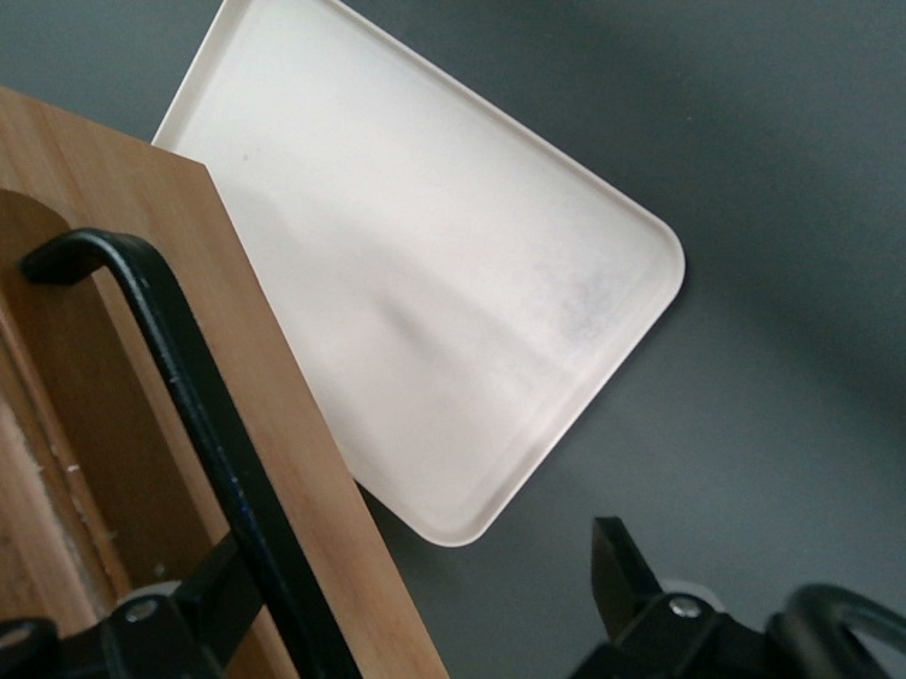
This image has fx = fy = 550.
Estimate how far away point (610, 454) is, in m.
0.363
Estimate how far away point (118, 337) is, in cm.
15.5
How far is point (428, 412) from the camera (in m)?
0.391
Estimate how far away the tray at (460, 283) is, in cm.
41.0
